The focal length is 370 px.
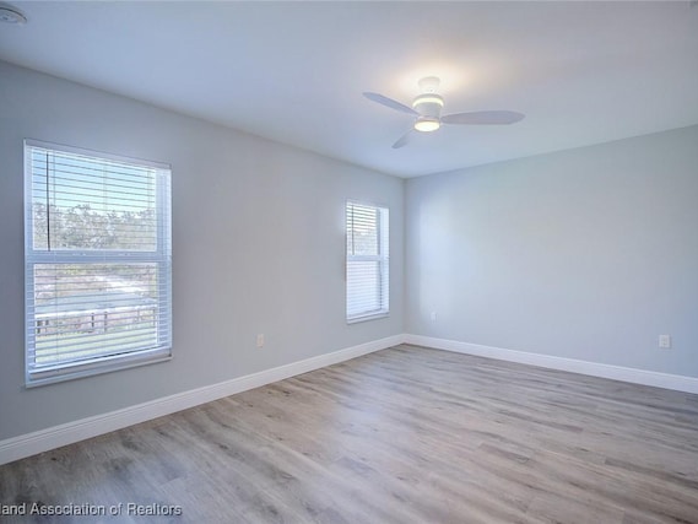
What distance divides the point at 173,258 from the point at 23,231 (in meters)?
0.94

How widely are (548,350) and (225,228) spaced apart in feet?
12.6

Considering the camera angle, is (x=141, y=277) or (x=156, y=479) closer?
(x=156, y=479)

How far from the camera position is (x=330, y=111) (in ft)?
9.90

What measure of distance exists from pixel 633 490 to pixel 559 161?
334cm

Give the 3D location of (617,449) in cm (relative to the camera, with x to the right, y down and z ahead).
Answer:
(176, 123, 239)

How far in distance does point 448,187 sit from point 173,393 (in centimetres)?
409

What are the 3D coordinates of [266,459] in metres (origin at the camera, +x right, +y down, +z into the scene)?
(-0.52, 1.25, 2.31)

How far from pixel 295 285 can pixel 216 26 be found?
257cm

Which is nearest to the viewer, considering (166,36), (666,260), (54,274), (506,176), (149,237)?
(166,36)

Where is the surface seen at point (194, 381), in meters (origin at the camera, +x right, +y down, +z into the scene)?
(-1.34, 1.03, 3.18)

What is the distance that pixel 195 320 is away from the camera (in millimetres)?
3175

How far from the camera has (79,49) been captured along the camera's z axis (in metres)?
2.16

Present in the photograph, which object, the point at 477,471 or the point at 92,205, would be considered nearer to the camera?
the point at 477,471

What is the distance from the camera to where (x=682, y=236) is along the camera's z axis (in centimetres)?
348

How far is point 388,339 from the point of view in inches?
209

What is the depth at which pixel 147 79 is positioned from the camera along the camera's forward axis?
2.51 m

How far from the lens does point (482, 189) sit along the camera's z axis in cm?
476

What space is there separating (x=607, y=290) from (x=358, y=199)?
3.00 m

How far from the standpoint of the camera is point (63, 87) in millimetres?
2513

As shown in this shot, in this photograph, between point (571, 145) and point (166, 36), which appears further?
point (571, 145)

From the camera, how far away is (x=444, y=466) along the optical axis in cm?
221

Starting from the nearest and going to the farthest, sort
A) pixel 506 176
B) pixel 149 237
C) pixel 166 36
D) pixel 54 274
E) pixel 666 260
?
pixel 166 36, pixel 54 274, pixel 149 237, pixel 666 260, pixel 506 176
